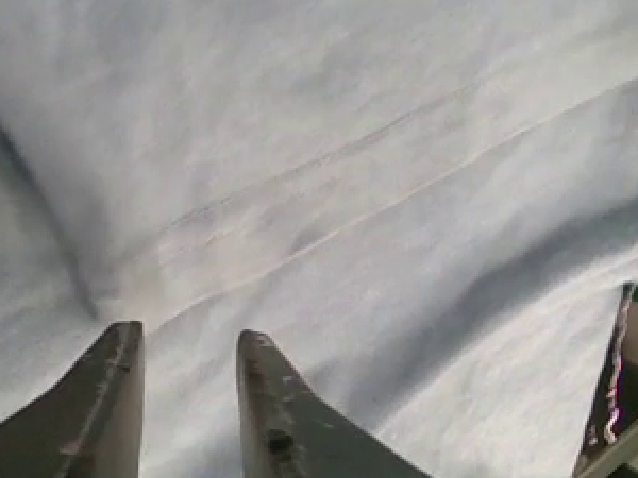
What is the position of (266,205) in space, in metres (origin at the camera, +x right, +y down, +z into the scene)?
(-0.012, -0.008, 0.189)

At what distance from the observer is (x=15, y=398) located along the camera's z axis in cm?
16.2

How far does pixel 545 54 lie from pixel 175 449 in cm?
14.6

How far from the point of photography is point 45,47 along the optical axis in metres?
0.140

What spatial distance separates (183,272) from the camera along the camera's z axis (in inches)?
7.09

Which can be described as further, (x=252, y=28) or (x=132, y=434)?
(x=252, y=28)

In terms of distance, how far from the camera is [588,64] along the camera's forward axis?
252 mm

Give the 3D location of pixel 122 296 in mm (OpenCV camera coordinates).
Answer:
(-41, 12, 171)

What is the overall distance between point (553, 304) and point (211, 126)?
0.163m

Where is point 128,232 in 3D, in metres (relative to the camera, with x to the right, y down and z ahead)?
(-0.039, -0.001, 0.166)

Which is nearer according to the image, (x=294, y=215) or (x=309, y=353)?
(x=294, y=215)

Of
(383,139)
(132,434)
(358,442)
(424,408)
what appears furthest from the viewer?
(424,408)

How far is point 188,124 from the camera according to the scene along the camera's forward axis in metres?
0.166

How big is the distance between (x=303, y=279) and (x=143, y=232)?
0.168 ft

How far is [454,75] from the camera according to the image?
8.49 inches

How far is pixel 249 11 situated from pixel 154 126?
0.100ft

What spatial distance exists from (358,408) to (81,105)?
0.430 ft

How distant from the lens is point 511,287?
270mm

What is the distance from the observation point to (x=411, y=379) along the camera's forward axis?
0.255 meters

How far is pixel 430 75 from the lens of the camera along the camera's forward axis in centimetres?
21.0

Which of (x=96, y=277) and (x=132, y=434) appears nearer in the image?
(x=132, y=434)

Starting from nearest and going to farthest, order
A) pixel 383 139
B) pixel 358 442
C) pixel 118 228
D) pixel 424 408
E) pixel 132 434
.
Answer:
pixel 358 442 → pixel 132 434 → pixel 118 228 → pixel 383 139 → pixel 424 408

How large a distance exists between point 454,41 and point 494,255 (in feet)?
0.240
